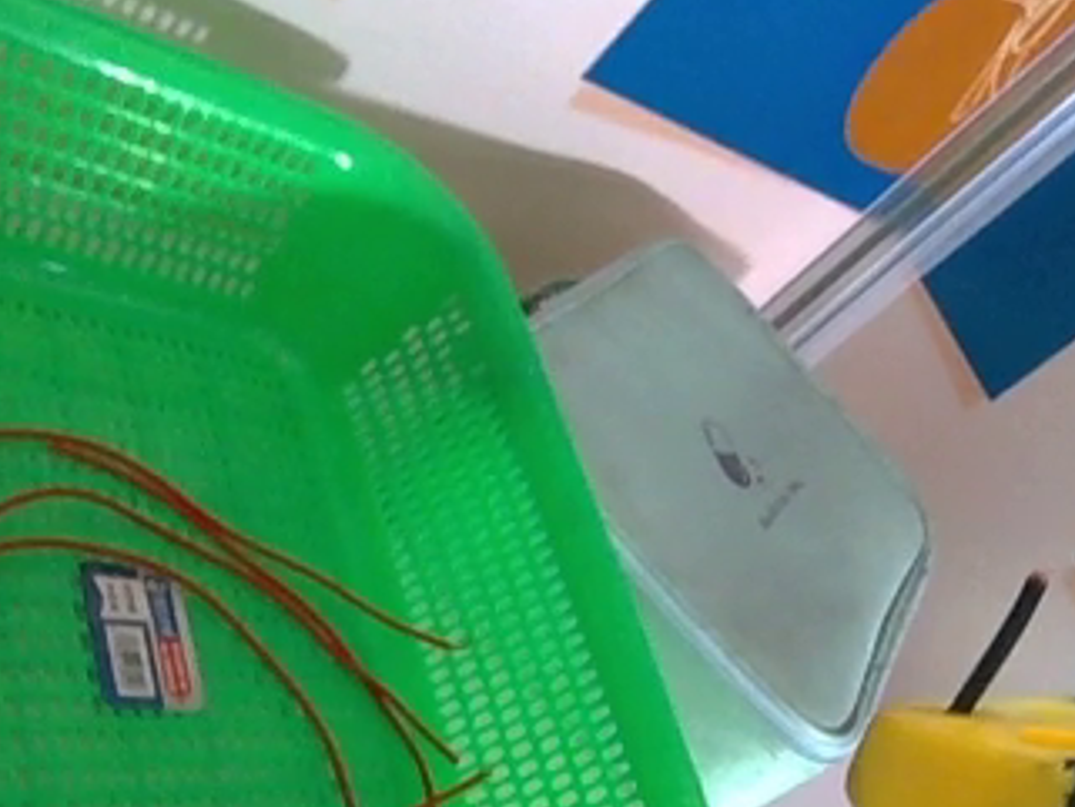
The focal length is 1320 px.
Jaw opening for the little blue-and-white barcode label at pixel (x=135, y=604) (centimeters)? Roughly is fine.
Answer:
3
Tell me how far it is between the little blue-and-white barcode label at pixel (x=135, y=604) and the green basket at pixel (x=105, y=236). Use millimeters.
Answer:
152
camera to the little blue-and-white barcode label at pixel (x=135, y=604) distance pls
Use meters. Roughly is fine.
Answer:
0.44
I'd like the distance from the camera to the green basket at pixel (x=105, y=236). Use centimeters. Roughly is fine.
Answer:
49
